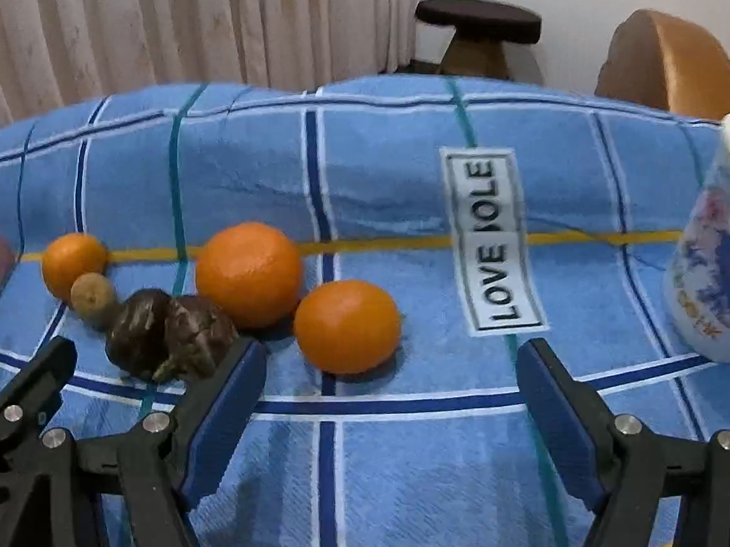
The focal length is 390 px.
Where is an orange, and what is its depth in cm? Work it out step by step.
Location: (347, 326)
Opposite edges: (299, 345), (396, 307)
Span in pixels = sqrt((396 - 299)**2 + (345 - 307)**2) = 104 px
Physical span ~ 3.9 cm
Distance from the camera = focal length * physical span / span in pixels = 390 * 3.9 / 104 = 14.6 cm
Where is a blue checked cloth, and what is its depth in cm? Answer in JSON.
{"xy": [411, 490], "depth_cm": 11.2}
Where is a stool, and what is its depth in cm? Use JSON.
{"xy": [481, 25], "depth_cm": 149.6}
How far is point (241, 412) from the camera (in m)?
0.091
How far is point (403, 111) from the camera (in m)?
0.191
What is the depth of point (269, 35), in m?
1.260
